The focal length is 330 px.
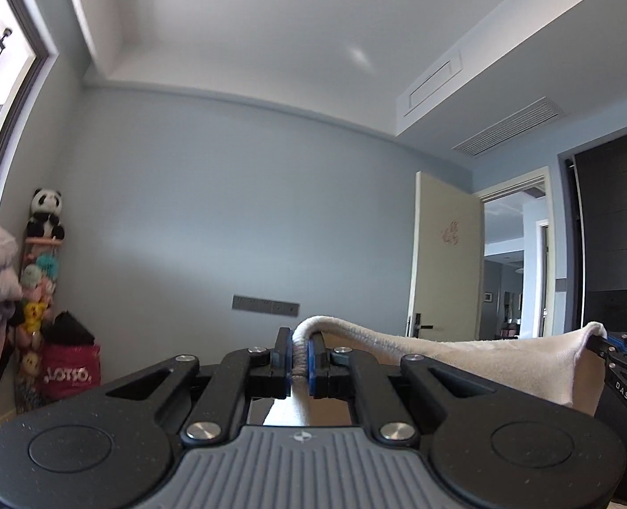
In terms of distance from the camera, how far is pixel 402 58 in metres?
1.961

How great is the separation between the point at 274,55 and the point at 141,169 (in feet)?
4.013

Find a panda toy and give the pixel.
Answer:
(46,213)

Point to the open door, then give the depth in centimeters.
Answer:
[445,252], 236.4 centimeters

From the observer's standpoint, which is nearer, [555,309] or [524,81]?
[524,81]

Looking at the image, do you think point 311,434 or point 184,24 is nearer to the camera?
point 311,434

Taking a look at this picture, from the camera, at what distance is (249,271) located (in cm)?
206.6

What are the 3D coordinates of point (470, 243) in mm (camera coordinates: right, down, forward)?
(1285, -90, 2489)

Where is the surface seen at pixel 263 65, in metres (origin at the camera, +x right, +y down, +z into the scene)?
(-0.358, -1.407, 2.141)

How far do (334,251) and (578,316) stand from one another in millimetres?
1797

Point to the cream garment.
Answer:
(468, 354)

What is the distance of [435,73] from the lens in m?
1.940

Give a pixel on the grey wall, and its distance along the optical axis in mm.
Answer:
[220,226], 2049 mm

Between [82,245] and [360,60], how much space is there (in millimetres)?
2255

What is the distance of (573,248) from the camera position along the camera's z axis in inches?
68.50

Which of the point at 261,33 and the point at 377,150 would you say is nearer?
the point at 261,33

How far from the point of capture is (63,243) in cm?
167.8

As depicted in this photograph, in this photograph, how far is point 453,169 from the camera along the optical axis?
2.696 metres

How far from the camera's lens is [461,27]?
1533 millimetres

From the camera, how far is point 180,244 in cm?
195.3

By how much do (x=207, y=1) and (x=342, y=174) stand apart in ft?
5.073
